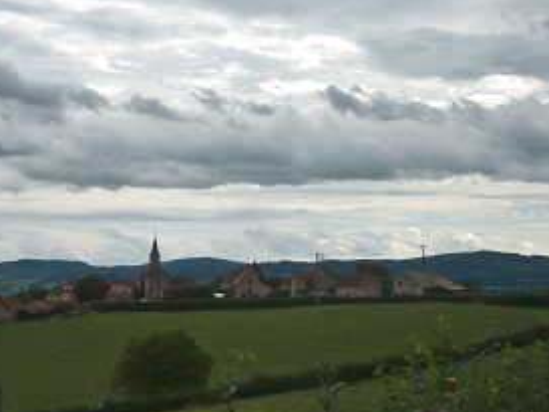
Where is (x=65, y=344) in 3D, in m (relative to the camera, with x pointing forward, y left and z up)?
(50.15, 13.55, -9.04)

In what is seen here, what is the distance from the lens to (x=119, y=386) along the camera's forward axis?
41.2 m

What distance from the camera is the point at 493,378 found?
800 cm

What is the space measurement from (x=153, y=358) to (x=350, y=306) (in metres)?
22.6

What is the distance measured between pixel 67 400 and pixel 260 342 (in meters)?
15.2

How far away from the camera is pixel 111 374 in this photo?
4436cm

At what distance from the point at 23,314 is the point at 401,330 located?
94.6 feet

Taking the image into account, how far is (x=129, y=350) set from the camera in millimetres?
42302

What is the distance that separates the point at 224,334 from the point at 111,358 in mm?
8032

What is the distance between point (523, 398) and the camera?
19.0ft

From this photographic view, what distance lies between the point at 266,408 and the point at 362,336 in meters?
29.8

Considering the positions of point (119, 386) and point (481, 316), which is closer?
point (119, 386)

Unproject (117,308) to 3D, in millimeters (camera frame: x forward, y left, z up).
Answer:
(59919, 12049, -7923)

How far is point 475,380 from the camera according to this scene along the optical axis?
23.2 feet

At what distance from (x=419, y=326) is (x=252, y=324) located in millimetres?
11798

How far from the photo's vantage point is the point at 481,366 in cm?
767

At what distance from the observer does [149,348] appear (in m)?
41.9

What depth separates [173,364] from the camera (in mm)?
41259

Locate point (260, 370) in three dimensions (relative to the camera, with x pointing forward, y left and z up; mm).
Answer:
(41728, 795, -8715)
